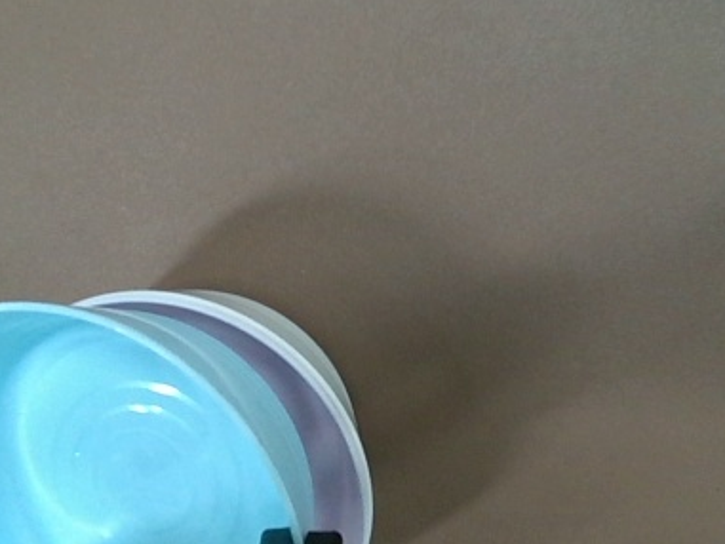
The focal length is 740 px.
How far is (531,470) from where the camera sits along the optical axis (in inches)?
9.06

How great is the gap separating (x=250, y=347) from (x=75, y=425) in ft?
0.17

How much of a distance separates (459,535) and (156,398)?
110 millimetres

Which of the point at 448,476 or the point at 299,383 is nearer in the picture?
the point at 299,383

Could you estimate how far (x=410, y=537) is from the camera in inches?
9.36

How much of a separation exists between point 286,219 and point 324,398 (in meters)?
0.06

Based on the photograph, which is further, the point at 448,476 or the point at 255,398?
the point at 448,476

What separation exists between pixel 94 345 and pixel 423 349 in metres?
0.10

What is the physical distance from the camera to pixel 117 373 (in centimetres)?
19.0

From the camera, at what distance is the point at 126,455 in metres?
0.19

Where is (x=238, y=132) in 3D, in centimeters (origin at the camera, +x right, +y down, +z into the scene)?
(-3.7, -4.2, 22.3)

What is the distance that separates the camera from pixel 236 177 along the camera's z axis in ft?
0.74

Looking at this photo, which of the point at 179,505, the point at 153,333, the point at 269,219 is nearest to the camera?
the point at 153,333

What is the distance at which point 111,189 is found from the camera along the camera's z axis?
0.23 meters

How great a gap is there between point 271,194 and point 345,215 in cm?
2.4

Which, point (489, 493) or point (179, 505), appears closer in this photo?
point (179, 505)

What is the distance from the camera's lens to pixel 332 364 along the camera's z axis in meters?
0.23

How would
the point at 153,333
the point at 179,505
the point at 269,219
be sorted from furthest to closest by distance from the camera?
the point at 269,219 → the point at 179,505 → the point at 153,333

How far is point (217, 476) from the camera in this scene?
0.19 metres

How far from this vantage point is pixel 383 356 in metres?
0.23

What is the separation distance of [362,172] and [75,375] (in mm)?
99

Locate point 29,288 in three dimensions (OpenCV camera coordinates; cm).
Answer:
(-10.9, 0.5, 23.9)

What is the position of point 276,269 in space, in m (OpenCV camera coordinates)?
(-0.027, -0.001, 0.227)
